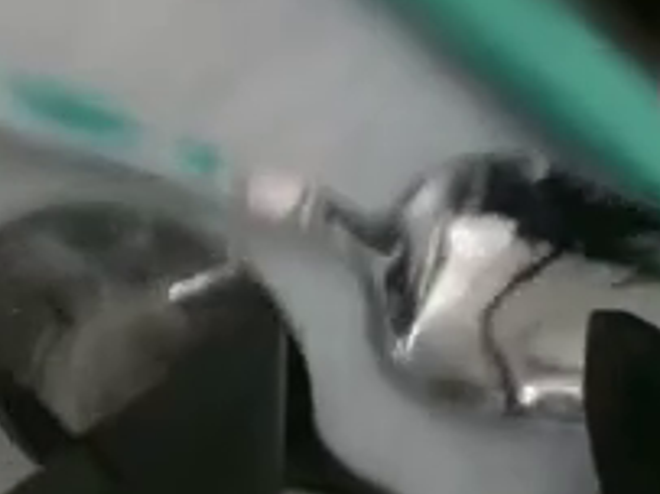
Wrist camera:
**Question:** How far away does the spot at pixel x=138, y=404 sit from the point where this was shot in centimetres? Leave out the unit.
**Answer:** 8.3

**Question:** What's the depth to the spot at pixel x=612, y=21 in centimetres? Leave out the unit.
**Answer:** 17.6

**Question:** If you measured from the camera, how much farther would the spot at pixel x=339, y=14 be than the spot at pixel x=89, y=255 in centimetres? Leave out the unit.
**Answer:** 2.9

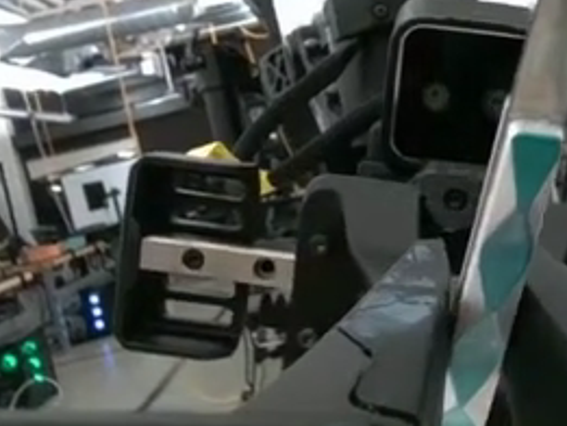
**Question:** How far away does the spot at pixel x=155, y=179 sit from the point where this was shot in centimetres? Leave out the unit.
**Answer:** 21.1

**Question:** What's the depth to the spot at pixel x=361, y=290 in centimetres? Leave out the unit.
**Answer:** 18.3

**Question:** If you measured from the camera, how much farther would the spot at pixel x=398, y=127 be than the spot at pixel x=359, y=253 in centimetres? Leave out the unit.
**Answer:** 3.3

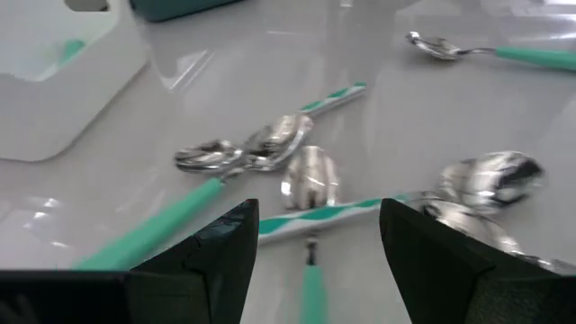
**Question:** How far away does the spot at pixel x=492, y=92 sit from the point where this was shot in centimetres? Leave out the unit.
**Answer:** 25.7

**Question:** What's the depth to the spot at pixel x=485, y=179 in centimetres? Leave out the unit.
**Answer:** 17.3

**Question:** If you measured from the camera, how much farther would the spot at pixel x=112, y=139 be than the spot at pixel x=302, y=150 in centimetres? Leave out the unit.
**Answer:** 5.9

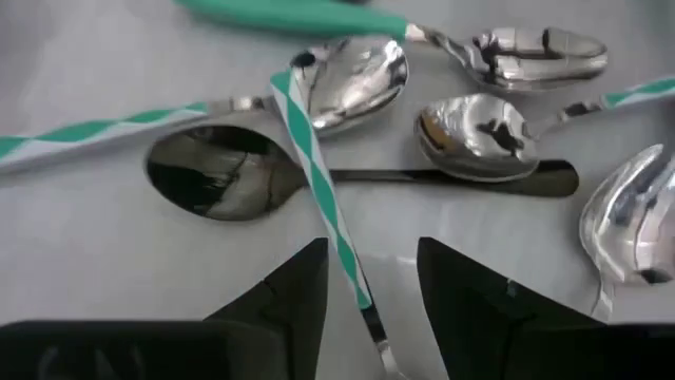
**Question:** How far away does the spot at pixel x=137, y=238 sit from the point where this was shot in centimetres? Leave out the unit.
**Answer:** 13.4

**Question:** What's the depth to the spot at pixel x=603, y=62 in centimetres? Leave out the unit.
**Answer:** 13.2

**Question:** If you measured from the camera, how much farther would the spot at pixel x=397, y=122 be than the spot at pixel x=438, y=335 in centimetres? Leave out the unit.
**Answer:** 5.7

